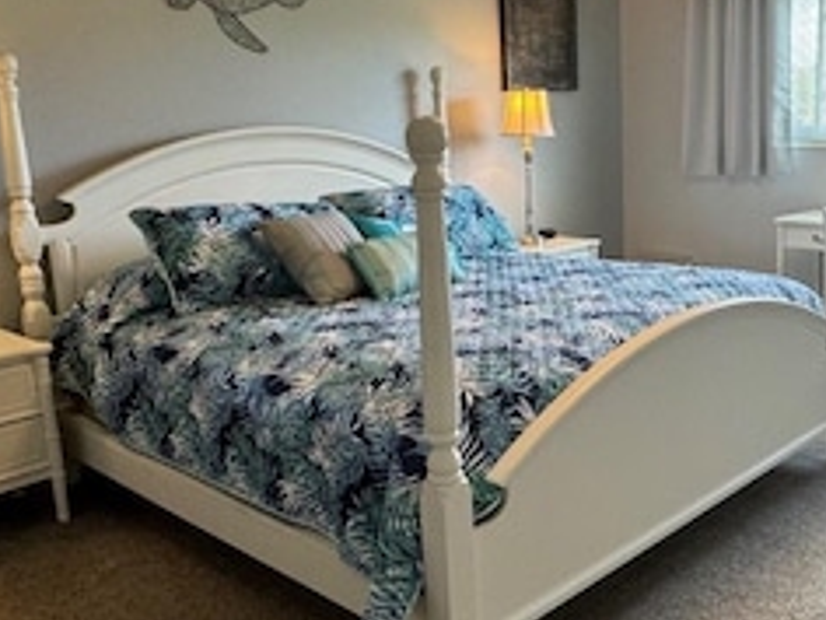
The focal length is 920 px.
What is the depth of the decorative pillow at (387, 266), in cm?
306.4
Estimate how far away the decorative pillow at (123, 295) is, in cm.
300.4
